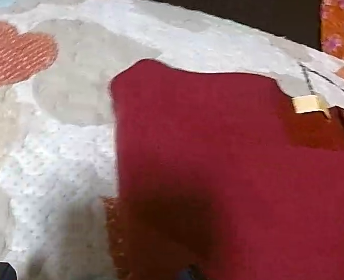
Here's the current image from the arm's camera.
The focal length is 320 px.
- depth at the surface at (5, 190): 157 mm
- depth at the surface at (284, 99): 284 mm
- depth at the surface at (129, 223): 161 mm
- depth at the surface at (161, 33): 308 mm
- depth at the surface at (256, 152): 219 mm
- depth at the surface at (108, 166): 191 mm
